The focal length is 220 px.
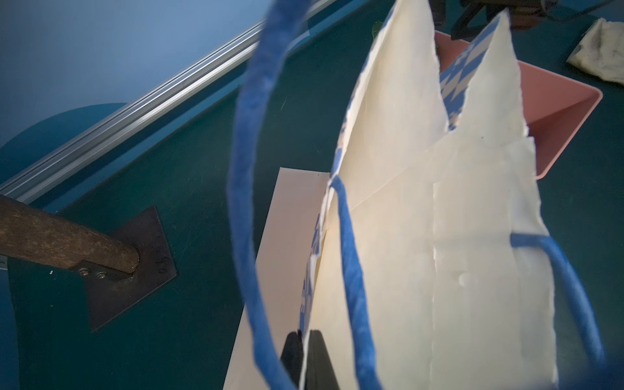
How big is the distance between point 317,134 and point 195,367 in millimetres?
368

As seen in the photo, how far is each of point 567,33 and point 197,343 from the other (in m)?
0.781

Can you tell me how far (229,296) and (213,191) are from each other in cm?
16.6

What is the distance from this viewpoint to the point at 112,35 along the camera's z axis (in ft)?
1.083

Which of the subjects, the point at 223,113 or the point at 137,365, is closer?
the point at 137,365

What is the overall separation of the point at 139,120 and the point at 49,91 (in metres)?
0.109

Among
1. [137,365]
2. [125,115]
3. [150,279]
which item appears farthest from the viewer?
[125,115]

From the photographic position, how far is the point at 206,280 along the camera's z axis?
317 millimetres

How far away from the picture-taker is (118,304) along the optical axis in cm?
32.0

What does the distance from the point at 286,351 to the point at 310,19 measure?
0.586 metres

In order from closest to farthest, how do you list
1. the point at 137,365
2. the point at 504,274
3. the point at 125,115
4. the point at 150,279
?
the point at 504,274 → the point at 137,365 → the point at 150,279 → the point at 125,115

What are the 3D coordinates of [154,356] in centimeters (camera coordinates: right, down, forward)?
(-20.5, 18.5, 28.9)

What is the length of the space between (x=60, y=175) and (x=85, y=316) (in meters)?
0.219

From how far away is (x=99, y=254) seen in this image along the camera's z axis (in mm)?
284

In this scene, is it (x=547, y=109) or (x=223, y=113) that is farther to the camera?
(x=223, y=113)

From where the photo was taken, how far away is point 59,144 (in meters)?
0.373

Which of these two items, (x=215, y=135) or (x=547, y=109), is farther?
(x=215, y=135)

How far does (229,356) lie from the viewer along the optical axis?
0.910 feet

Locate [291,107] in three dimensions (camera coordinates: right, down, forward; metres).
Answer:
(-0.033, -0.180, 0.422)

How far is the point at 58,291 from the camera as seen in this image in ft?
1.127

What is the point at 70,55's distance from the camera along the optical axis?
317mm

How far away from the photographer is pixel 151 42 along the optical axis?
14.25 inches

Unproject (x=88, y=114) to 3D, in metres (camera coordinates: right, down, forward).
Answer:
(-0.375, -0.149, 0.371)
